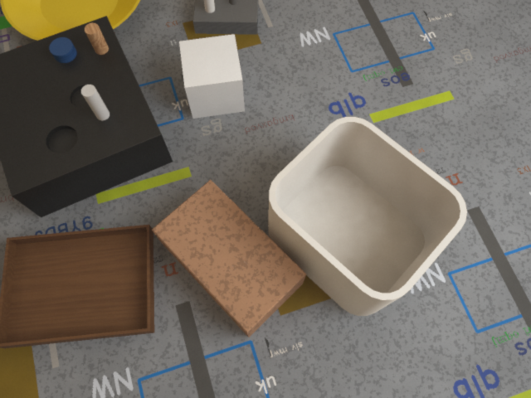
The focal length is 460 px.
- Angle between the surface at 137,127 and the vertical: 90°
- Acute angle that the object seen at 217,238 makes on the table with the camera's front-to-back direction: 45°
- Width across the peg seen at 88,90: 1.1 cm
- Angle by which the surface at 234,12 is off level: 0°
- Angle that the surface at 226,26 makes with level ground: 89°
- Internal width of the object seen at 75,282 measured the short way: 8.3 cm
